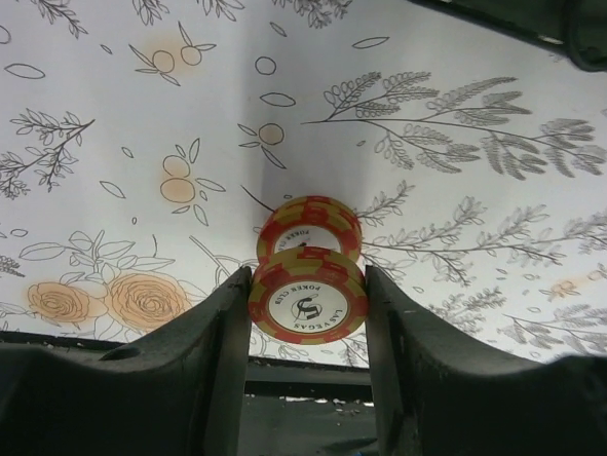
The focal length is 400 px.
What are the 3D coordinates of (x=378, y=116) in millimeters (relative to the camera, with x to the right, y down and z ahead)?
(25, -38, 136)

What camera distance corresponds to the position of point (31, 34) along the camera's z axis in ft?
0.396

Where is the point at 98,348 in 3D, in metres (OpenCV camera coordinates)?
(-0.105, 0.062, 0.207)

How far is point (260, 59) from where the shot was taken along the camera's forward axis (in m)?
0.125

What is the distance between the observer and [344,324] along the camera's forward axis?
13.6 centimetres

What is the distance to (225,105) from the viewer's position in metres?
0.133

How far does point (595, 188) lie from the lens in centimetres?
15.2

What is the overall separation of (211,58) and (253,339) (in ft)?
0.438

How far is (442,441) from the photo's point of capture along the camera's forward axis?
0.214 ft

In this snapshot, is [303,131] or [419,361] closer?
[419,361]

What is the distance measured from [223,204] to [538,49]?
4.69 inches

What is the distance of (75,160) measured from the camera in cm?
14.5

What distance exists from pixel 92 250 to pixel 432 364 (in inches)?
5.93

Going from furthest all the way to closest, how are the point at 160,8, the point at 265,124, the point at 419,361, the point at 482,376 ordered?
the point at 265,124
the point at 160,8
the point at 419,361
the point at 482,376

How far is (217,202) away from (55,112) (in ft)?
0.199

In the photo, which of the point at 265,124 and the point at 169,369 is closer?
the point at 169,369

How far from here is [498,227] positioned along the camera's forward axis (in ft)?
0.534

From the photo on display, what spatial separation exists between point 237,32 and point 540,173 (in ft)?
0.389

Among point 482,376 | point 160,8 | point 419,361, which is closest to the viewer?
point 482,376

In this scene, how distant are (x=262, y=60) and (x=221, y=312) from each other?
78mm

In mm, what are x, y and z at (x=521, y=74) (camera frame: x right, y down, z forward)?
(70, -50, 127)

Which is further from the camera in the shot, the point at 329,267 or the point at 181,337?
the point at 329,267

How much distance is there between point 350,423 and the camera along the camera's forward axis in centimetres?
24.6
